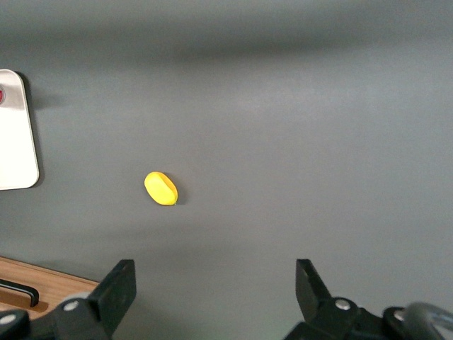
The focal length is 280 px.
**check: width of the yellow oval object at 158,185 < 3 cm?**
no

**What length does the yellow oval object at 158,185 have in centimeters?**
8.2

